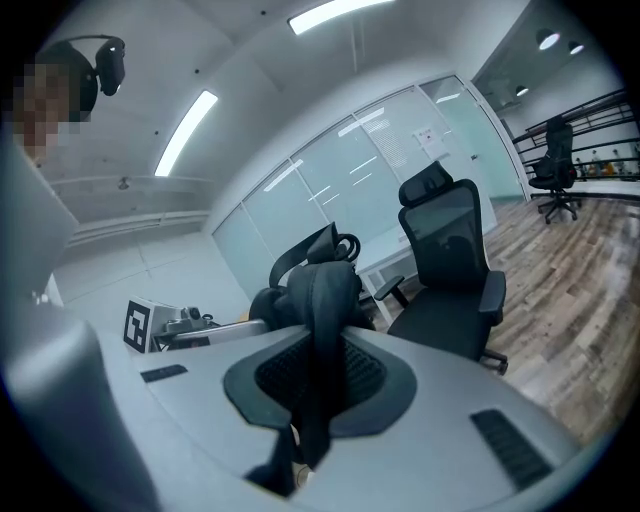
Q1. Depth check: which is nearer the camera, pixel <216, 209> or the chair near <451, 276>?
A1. the chair near <451, 276>

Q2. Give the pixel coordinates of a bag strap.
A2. <323, 299>

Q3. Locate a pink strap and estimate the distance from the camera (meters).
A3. I can't spot any pink strap.

